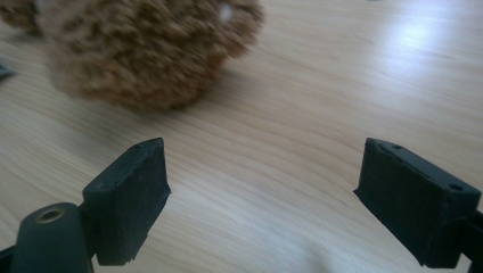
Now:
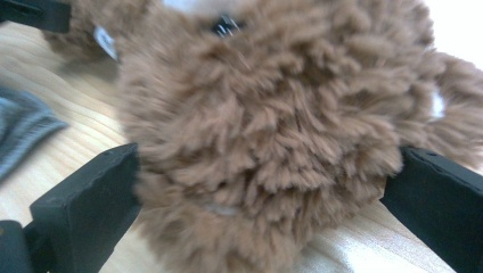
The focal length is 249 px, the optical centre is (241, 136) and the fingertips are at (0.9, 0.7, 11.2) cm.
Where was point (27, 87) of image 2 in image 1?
out of view
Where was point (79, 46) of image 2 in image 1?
[25, 15]
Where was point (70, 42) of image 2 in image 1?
[18, 12]
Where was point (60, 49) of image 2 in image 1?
[10, 19]
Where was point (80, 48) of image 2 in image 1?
[26, 17]
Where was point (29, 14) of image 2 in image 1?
out of view
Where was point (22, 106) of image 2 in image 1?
out of view
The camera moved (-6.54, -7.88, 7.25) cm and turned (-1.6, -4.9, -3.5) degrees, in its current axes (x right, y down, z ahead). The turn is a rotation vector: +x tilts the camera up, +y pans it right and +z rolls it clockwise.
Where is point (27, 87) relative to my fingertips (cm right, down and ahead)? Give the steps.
Match in image 1: out of view, so can't triangulate
Estimated depth ≈ 24.7 cm
Right of the camera ≈ -21.4 cm
Down from the camera ≈ -5.0 cm
From the fingertips = (right, down, depth) - fingertips = (-21.4, -5.0, 24.7) - (0.9, 0.7, 11.2) = (-22.3, -5.7, 13.5) cm
Between the fingers? no
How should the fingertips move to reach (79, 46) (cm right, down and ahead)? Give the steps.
Match in image 1: (25, 15)
Lens distortion: small
With the camera's turn undone = (25, 15) rotated by (1.6, 4.9, 3.5) degrees = (64, 3)
Disparity in y = 3 - 46 = -43 px
Pixels from centre = 3 - 136 = -133 px
Depth = (focal length × move down - pixels from centre × move ahead) / disparity = (249 × (-7.88) - (-133) × 7.25) / (-43) = (-1962.12 - (-964.25)) / (-43) = -997.87 / (-43) = 23.2 cm
Right of the camera ≈ -15.3 cm
Down from the camera ≈ -8.6 cm
From the fingertips = (right, down, depth) - fingertips = (-15.3, -8.6, 23.2) - (0.9, 0.7, 11.2) = (-16.2, -9.3, 12.0) cm
Between the fingers? no
